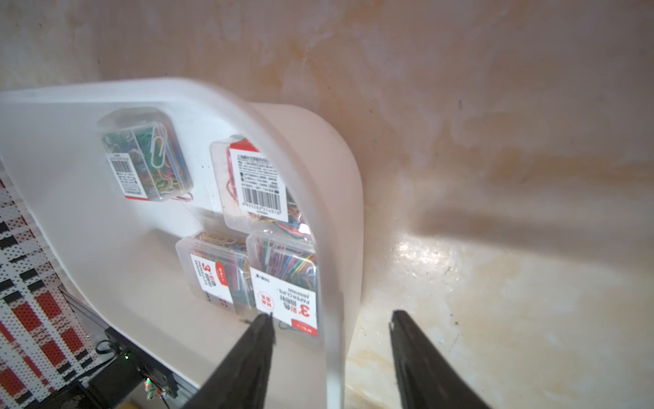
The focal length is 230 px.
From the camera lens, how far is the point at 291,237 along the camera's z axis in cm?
13.2

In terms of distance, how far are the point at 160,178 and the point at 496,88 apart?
8.04 inches

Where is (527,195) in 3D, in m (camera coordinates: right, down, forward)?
(0.080, -0.002, 0.093)

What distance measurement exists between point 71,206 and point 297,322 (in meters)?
0.201

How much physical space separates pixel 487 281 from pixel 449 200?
0.140 ft

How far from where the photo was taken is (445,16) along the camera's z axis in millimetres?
85

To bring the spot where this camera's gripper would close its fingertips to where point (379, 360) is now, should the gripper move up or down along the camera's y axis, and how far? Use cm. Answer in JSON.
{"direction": "down", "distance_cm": 5.5}

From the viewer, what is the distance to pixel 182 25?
13.7 centimetres

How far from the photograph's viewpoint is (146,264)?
0.215 metres

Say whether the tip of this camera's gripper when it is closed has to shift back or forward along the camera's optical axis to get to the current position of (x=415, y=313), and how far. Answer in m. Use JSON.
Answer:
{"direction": "forward", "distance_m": 0.041}

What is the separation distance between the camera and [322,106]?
0.116m

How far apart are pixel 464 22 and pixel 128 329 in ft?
0.882

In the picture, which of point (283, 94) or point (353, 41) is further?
point (283, 94)

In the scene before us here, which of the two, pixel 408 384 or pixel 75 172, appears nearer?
pixel 408 384

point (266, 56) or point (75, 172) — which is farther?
point (75, 172)

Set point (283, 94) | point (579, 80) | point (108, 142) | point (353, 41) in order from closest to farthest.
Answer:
point (579, 80), point (353, 41), point (283, 94), point (108, 142)

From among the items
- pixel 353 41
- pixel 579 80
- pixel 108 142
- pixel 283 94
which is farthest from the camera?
pixel 108 142

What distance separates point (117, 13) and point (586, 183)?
27.5 cm

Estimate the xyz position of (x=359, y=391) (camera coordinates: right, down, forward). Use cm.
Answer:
(2.4, 14.5, 18.6)

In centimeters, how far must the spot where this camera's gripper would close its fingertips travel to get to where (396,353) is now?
2.7

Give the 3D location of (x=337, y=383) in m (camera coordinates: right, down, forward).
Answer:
(0.003, 0.063, 0.086)

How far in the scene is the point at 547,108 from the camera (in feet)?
0.268

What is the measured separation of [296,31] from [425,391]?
0.141 metres

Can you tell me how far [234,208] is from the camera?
0.526 ft

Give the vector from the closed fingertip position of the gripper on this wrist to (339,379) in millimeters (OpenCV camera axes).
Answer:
(3, 11, -10)

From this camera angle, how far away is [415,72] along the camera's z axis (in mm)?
95

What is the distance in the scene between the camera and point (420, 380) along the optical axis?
6.8 centimetres
